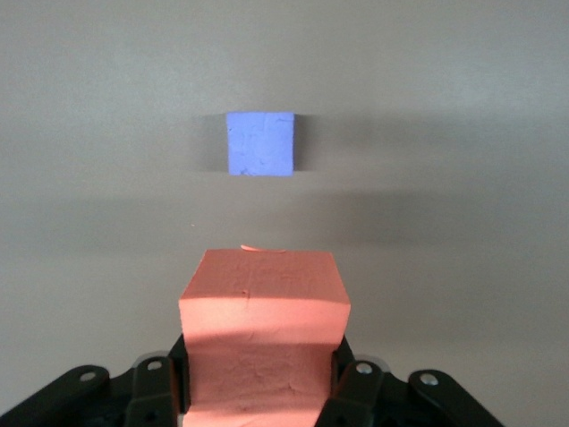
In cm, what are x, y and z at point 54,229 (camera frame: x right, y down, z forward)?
(-27.4, 1.9, 41.1)

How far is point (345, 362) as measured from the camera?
0.397 ft

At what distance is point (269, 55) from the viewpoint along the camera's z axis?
35.6 centimetres

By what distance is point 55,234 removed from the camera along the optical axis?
1.355 feet

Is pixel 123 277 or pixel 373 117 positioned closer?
pixel 373 117

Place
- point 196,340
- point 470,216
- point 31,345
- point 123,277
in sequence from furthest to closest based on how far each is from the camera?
point 31,345 > point 123,277 > point 470,216 > point 196,340

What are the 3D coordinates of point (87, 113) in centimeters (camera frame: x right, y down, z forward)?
(-21.2, -10.8, 37.3)

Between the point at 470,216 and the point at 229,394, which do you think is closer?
the point at 229,394

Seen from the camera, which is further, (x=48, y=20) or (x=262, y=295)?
(x=48, y=20)

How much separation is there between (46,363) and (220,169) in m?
0.362

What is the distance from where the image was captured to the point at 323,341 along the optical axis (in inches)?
5.04

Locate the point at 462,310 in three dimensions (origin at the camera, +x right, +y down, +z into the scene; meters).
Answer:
(0.226, 0.123, 0.436)

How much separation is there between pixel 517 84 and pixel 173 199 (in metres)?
0.393

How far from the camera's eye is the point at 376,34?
1.144 ft

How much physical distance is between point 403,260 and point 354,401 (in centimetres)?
34.6

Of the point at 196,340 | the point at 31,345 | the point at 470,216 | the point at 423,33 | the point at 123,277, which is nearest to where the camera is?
the point at 196,340

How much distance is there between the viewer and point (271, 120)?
31.7cm

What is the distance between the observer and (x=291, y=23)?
1.139 feet

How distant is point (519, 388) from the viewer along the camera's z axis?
0.469 meters

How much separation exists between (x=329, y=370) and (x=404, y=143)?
1.001 feet

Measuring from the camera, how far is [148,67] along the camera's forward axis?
360 millimetres

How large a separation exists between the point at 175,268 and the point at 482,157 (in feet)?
1.241

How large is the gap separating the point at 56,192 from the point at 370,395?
1.382 feet
